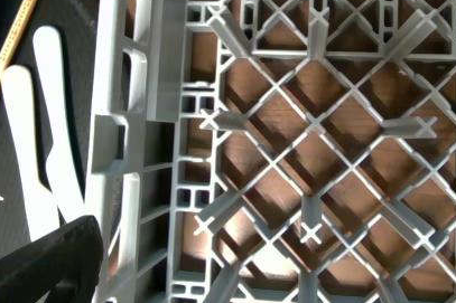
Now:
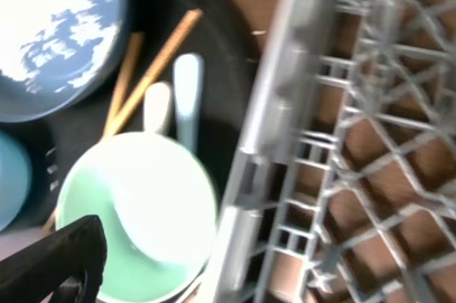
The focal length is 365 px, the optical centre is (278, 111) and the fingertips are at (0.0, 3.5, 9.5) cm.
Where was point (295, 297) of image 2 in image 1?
[207, 251]
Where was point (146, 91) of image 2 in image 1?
[2, 77]
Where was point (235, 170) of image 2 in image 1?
[94, 136]
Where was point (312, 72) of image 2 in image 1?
[178, 20]
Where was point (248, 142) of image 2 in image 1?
[99, 101]
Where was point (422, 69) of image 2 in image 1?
out of view
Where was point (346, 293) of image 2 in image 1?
[256, 233]
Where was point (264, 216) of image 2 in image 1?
[157, 178]
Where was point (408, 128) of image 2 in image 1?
[288, 59]
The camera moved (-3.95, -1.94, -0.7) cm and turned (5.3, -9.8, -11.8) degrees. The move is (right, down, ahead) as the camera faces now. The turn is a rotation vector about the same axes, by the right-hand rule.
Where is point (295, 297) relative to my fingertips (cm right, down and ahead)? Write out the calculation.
Same point in image 1: (207, 251)
Lens distortion: small
Corrected for the turn = (207, 251) rotated by (-5.3, 9.8, 11.8) degrees = (238, 275)
Shift in x = 238 - 295 = -57 px
Pixels from centre = 238 - 278 = -40 px
Depth = (focal length * move right - pixels from centre * move ahead) / shift = (365 * (-3.95) - (-40) * (-0.7)) / (-57) = (-1441.75 - 28) / (-57) = -1469.75 / (-57) = 25.8 cm
Right of the camera ≈ 1.2 cm
Down from the camera ≈ 13.3 cm
Offset = (right, down, depth) - fingertips = (1.2, 13.3, 25.8) - (0.0, 3.5, 9.5) = (1.2, 9.8, 16.3) cm
Between the fingers? no
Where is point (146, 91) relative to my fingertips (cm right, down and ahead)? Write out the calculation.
Same point in image 1: (2, 77)
Lens distortion: small
Corrected for the turn = (2, 77) rotated by (-5.3, 9.8, 11.8) degrees = (99, 69)
Shift in x = 99 - 146 = -47 px
Pixels from centre = 99 - 278 = -179 px
Depth = (focal length * move right - pixels from centre * move ahead) / shift = (365 * (-3.95) - (-179) * (-0.7)) / (-47) = (-1441.75 - 125.3) / (-47) = -1567.05 / (-47) = 33.3 cm
Right of the camera = (x - centre x) * depth / focal length = (146 - 278) * 33.3 / 365 = -12.0 cm
Down from the camera = (y - centre y) * depth / focal length = (91 - 111) * 33.3 / 365 = -1.8 cm
Offset = (right, down, depth) - fingertips = (-12.0, -1.8, 33.3) - (0.0, 3.5, 9.5) = (-12.0, -5.3, 23.8) cm
Between the fingers? no
